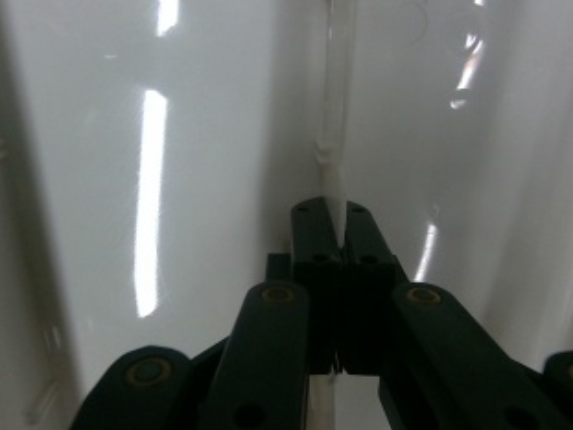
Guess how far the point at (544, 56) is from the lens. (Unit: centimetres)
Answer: It's 14.1 cm away.
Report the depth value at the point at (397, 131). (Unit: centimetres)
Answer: The camera is 13.5 cm from the point at (397, 131).
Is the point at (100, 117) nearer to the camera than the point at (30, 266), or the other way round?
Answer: The nearer one is the point at (100, 117).
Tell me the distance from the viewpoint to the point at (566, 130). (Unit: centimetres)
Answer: 14.7 cm from the camera.
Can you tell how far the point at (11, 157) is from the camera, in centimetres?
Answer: Estimated at 13.1 cm.
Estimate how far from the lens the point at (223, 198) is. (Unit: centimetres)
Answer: 14.2 cm.
